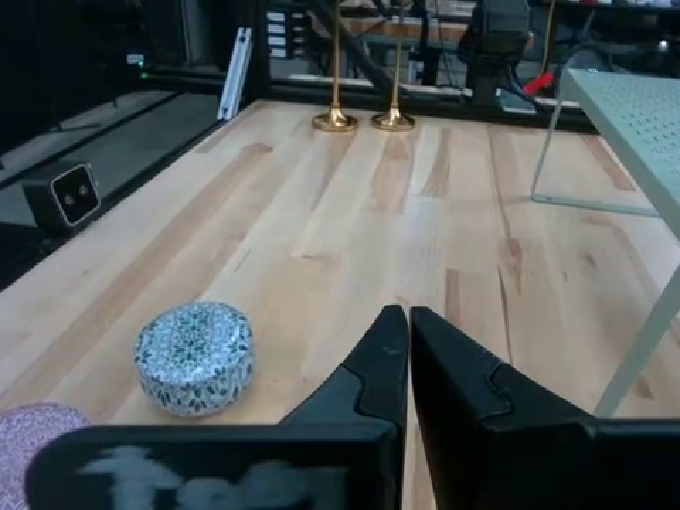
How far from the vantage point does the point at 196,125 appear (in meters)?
0.640

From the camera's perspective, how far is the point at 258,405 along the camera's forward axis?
10.44 inches

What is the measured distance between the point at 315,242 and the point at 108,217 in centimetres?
19.3

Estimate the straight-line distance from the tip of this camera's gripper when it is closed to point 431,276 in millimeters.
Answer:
263

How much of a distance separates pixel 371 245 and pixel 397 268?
3.8 cm

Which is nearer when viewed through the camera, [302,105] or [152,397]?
[152,397]

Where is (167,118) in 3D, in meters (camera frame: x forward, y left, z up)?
(0.705, 0.257, 0.206)

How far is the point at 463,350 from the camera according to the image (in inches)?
3.12

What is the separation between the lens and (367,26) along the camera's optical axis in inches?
59.83

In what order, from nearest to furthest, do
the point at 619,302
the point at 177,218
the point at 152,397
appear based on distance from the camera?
the point at 152,397 < the point at 619,302 < the point at 177,218

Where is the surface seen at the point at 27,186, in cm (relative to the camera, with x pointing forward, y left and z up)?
(37.2, 24.3, 5.4)

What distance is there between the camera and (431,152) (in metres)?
0.578

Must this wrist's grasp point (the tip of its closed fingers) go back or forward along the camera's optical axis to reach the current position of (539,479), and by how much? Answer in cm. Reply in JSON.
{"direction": "back", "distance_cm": 6.3}

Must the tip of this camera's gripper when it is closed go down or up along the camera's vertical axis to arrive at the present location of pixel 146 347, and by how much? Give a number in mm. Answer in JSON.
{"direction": "down", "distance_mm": 30}

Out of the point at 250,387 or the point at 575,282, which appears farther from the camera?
the point at 575,282

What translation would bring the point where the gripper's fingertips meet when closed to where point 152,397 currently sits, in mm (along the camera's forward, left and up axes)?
(138, 116, -57)

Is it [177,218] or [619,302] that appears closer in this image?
[619,302]

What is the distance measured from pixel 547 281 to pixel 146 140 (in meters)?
0.542

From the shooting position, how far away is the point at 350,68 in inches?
31.20

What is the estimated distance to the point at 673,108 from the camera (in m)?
0.313

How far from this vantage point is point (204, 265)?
0.373m

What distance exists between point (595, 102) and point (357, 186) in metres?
0.245

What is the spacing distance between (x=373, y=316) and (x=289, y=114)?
45.4 cm

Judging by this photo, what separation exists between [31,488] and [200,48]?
0.860m

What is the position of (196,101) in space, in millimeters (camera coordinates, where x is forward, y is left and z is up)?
(736, 225, 243)

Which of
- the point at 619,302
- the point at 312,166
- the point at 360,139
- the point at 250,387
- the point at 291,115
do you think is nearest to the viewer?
the point at 250,387

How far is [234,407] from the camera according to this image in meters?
0.264
